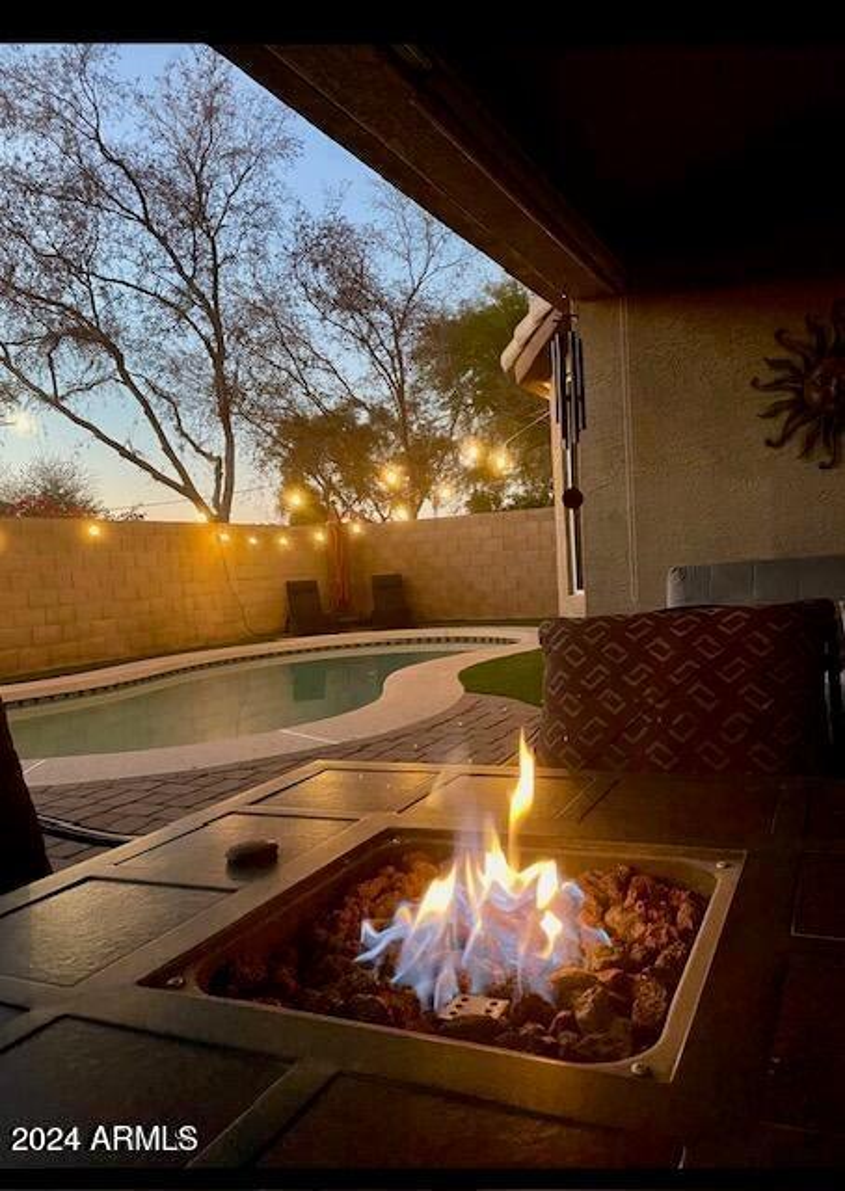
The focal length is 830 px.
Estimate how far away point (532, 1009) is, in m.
0.792
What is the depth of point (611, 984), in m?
0.825
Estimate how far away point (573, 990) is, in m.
0.831
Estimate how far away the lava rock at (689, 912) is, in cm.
92.8
